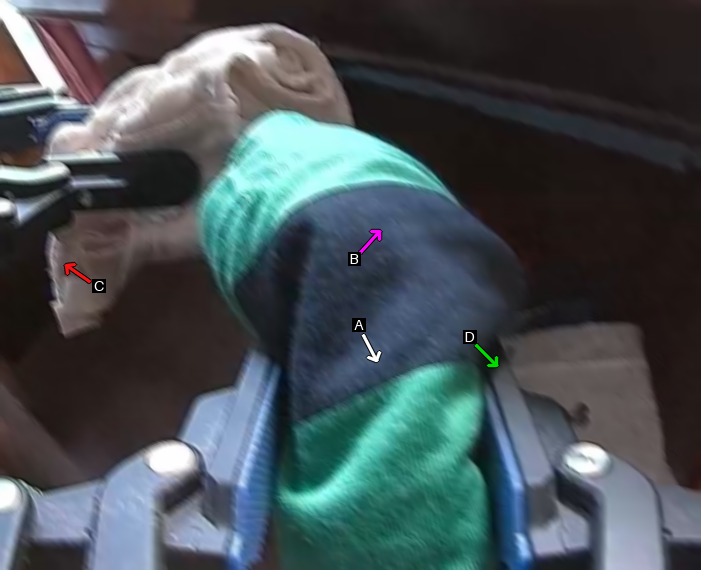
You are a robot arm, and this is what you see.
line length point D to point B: 3.0 centimetres
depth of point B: 9.8 centimetres
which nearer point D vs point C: Point D
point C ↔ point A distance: 15.5 centimetres
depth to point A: 8.9 centimetres
